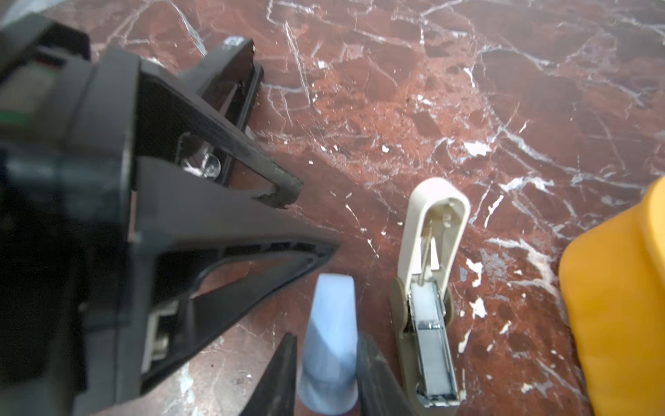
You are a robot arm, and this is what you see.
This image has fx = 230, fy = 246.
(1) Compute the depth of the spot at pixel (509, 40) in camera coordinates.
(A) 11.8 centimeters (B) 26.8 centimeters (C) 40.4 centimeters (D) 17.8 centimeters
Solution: (B) 26.8 centimeters
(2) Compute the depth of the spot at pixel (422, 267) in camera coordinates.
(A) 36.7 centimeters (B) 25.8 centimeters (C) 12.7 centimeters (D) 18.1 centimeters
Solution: (C) 12.7 centimeters
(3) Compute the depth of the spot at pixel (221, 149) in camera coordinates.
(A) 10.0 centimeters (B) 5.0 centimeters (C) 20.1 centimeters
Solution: (A) 10.0 centimeters
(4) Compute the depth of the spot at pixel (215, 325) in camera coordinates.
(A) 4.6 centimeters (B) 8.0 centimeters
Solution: (B) 8.0 centimeters
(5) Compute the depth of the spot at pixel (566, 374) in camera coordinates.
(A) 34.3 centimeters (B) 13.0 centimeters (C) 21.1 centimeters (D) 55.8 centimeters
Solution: (B) 13.0 centimeters
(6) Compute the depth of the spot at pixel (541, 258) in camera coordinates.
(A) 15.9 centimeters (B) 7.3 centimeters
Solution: (A) 15.9 centimeters
